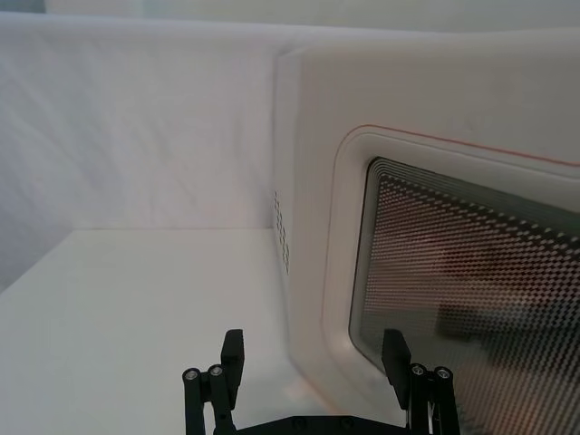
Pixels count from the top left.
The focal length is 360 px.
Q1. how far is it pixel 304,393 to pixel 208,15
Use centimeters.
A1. 53.7 centimeters.

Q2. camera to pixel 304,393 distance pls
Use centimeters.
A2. 28.3 centimeters.

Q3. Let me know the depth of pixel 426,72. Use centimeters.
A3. 13.5 centimeters.

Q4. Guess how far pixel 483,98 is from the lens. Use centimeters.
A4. 11.6 centimeters.

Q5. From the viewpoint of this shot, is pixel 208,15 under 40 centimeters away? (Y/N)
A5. N.

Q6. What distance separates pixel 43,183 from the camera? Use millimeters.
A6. 516 millimeters.

